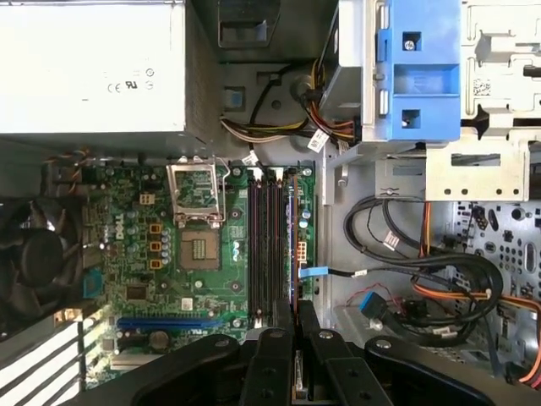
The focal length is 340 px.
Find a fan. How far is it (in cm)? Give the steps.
Location: (40, 234)
Endpoints: (40, 199), (40, 317)
Apparent size = 317 − 199 = 118 px
True size ≈ 8.8 cm
Distance = focal length × true size / apparent size = 340 × 8.8 / 118 = 25.4 cm
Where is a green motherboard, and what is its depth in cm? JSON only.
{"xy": [172, 285], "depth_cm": 35.0}
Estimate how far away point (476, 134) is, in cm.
19.5
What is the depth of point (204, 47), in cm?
25.1
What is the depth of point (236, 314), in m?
0.350
